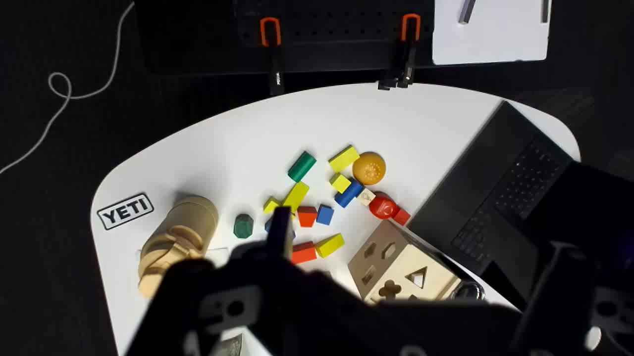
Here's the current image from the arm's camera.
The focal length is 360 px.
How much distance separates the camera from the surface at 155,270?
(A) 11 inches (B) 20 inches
(B) 20 inches
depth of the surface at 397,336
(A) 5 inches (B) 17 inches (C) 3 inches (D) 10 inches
(C) 3 inches
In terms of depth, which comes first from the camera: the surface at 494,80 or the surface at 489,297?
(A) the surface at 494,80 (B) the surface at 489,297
(B) the surface at 489,297
